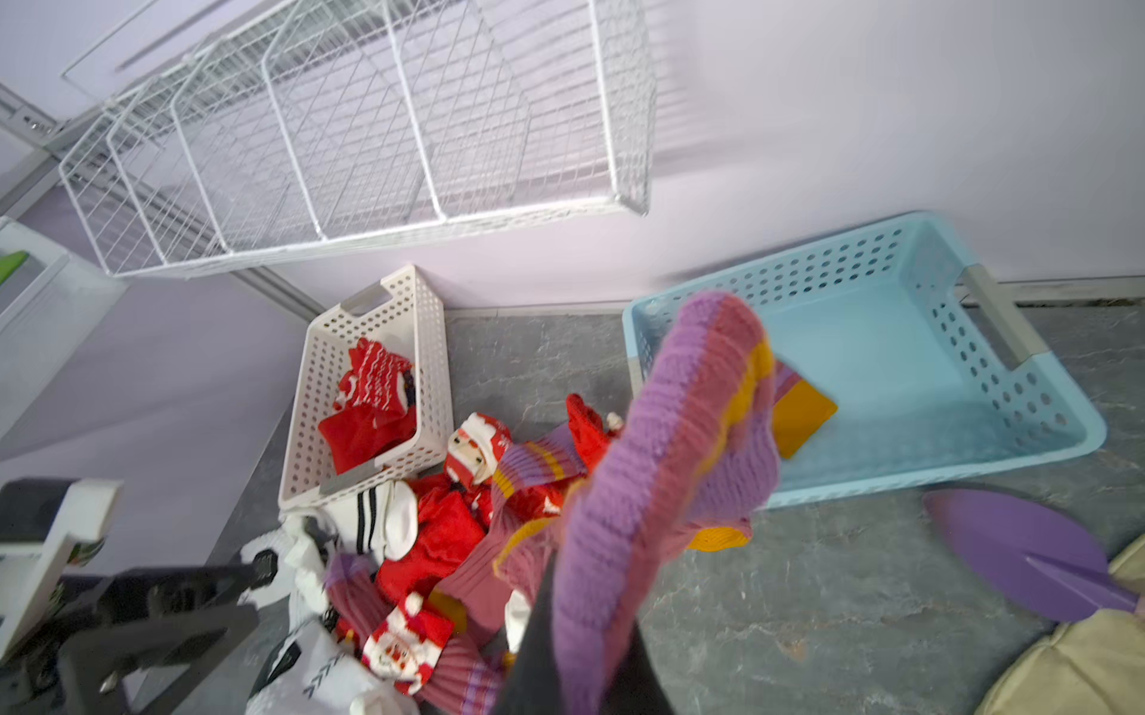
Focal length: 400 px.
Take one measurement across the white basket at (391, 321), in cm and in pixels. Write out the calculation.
Actual size ≈ 22.2 cm
Opposite edges: (296, 392), (449, 379)
Size in the image = √((449 − 296)² + (392 − 379)²) = 154 px
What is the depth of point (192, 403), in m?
0.639
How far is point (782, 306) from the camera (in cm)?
44.6
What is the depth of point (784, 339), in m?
0.435
